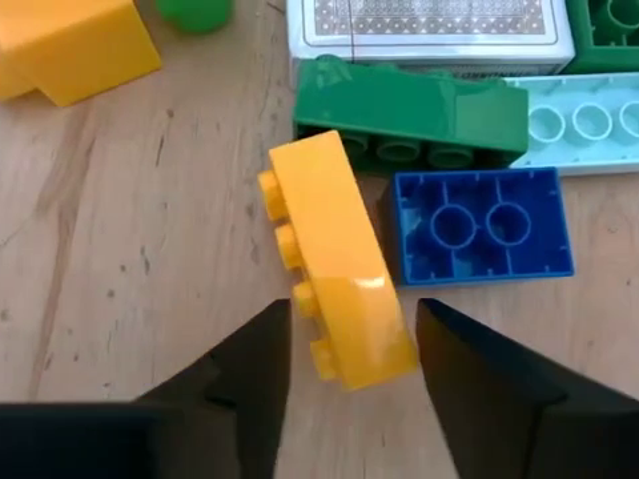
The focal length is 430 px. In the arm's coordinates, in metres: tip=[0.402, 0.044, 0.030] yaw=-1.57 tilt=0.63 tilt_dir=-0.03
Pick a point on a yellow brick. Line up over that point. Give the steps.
Yellow brick: at (330, 260)
Where the gripper would land: (353, 314)
Error right in the image: about -0.006 m
Error up in the image: about 0.013 m
Image right, in the arm's axes = (cos(yaw), sin(yaw)) = (cos(-1.57), sin(-1.57)) = (0.001, -1.000)
Image up, in the arm's axes = (-sin(yaw), cos(yaw)) = (1.000, 0.001)
Move = error right * image right + error up * image up = -0.006 * (0.001, -1.000) + 0.013 * (1.000, 0.001) = (0.013, 0.006) m
New position = tip + move = (0.402, 0.044) + (0.013, 0.006) = (0.415, 0.050) m
Length of the move = sqrt(0.013^2 + 0.006^2) = 0.014 m
Lined up already (within 0.02 m)? 0.014 < 0.02, so yes
